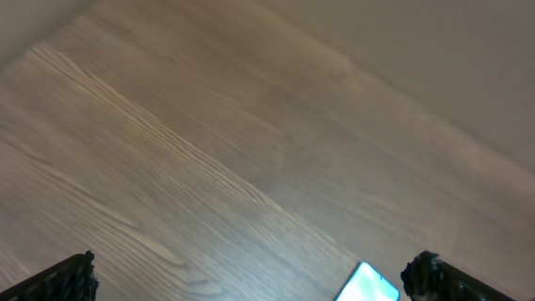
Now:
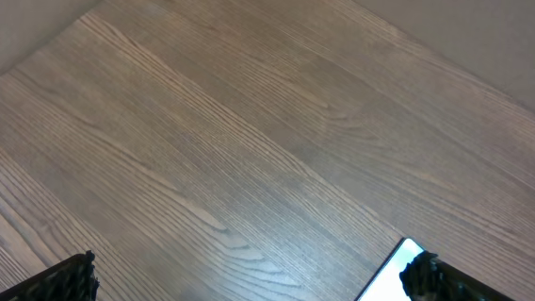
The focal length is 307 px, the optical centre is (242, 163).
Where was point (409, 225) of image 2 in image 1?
[364, 250]
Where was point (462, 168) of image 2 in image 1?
[413, 191]
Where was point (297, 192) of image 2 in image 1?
[255, 222]
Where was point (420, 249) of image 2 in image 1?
[375, 272]
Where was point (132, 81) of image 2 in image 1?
[86, 114]
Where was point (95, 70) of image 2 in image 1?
[47, 103]
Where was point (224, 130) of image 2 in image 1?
[182, 162]
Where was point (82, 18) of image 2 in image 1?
[34, 49]
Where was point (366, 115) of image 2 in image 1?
[322, 142]
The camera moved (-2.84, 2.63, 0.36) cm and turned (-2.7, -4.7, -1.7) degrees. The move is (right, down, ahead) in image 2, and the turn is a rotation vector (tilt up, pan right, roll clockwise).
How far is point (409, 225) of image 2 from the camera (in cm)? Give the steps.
Match in image 1: (364, 250)
Lens distortion: small
With the camera's turn undone = (364, 250) rotated by (2.7, 4.7, 1.7) degrees = (390, 241)
Disparity in x = 390 - 409 = -19 px
Pixels from centre = 390 - 242 = 148 px
Depth = (focal length * move right - pixels from centre * move ahead) / disparity = (307 * (-2.84) - 148 * 0.36) / (-19) = (-871.88 - 53.28) / (-19) = -925.16 / (-19) = 48.7 cm
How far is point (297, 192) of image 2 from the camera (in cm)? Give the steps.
Match in image 1: (255, 222)
Lens distortion: small
With the camera's turn undone = (255, 222) rotated by (2.7, 4.7, 1.7) degrees = (279, 208)
Disparity in x = 279 - 297 = -18 px
Pixels from centre = 279 - 242 = 37 px
Depth = (focal length * move right - pixels from centre * move ahead) / disparity = (307 * (-2.84) - 37 * 0.36) / (-18) = (-871.88 - 13.32) / (-18) = -885.2 / (-18) = 49.2 cm
